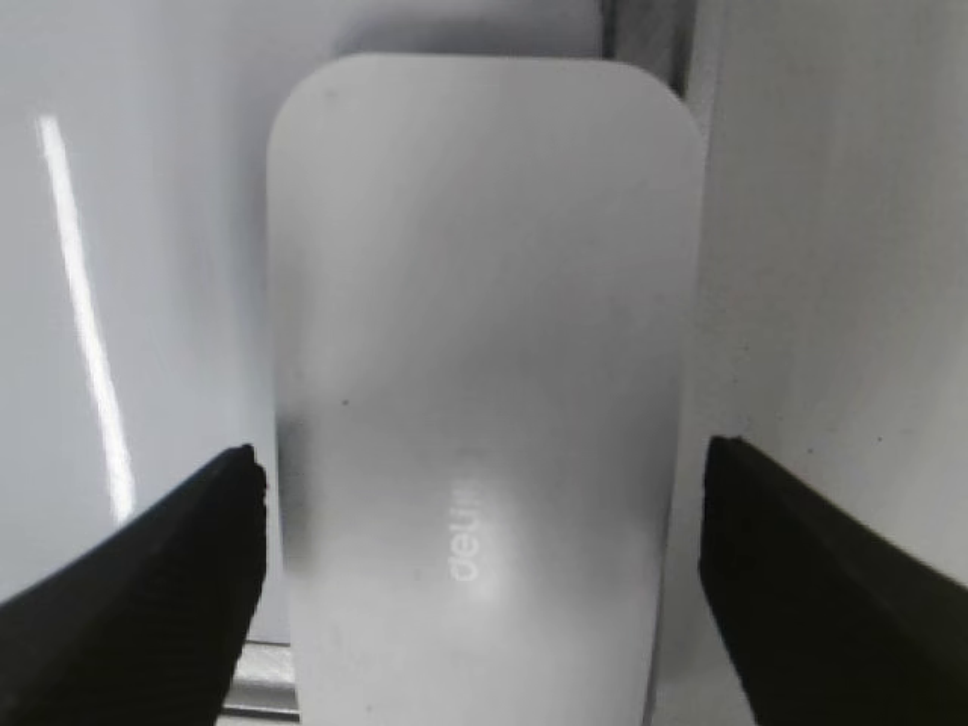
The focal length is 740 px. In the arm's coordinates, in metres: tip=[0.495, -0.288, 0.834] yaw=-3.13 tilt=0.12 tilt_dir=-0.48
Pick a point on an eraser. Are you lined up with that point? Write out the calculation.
Eraser: at (477, 394)
Spot straight below the gripper: (480, 491)
Error right in the image ≈ 0.000 m
Error up in the image ≈ 0.020 m
Image right, in the arm's axes = (cos(yaw), sin(yaw)) = (cos(-3.13), sin(-3.13)) = (-1.000, -0.012)
Image up, in the arm's axes = (-sin(yaw), cos(yaw)) = (0.012, -1.000)
Move = error right · image right + error up · image up = 0.000 · (-1.000, -0.012) + 0.020 · (0.012, -1.000) = (0.000, -0.020) m
New position = tip + move = (0.495, -0.288) + (0.000, -0.020) = (0.495, -0.308) m
Length of the move = √(0.000² + (-0.020)²) = 0.02000 m
Lined up (within 0.02 m)? 0.02000 ≥ 0.02, so no
